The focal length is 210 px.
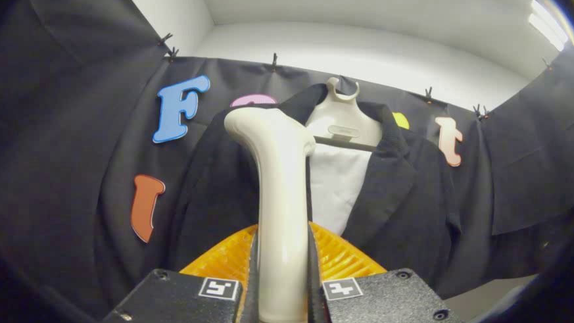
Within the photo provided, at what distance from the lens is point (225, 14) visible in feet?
4.194

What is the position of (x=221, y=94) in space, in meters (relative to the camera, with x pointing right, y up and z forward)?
(-0.207, 0.238, 0.615)

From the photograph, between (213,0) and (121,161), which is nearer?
(121,161)

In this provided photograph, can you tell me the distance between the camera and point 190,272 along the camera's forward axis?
74 millimetres

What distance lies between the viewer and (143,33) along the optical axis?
1.475ft

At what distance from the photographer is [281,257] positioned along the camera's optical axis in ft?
0.311

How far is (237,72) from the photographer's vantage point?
672 mm

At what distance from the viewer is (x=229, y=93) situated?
24.85 inches

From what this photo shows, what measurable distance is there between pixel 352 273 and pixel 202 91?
658 millimetres

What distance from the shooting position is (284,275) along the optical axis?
8.8 centimetres

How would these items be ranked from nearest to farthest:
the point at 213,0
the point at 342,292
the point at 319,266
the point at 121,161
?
the point at 342,292 < the point at 319,266 < the point at 121,161 < the point at 213,0

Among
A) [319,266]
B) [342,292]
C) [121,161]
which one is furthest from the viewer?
[121,161]

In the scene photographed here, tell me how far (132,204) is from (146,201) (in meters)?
0.054

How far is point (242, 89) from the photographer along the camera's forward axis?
2.122ft

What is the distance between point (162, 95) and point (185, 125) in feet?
0.588

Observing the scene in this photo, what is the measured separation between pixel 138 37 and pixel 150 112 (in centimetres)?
30.9

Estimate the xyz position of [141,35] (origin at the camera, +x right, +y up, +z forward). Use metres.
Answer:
(-0.493, 0.458, 0.444)

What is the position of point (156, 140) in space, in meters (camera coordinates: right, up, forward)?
(-0.355, 0.056, 0.497)

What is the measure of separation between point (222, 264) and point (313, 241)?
0.049 meters

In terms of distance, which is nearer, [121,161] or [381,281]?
[381,281]

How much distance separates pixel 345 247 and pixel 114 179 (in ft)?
1.896

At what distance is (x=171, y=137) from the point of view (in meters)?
0.499
